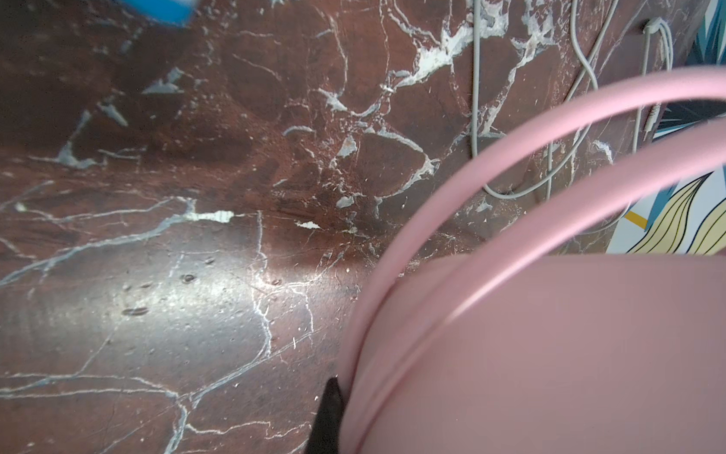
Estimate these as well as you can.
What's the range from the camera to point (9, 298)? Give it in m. The camera is 0.106 m from point (9, 298).
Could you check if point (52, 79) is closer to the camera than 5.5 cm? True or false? false
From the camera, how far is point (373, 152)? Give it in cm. Point (373, 152) sits about 18.6 cm away.
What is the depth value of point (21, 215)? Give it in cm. Its depth is about 10.1 cm.
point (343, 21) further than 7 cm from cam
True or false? true
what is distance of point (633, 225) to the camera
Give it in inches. Estimated at 23.5 in.
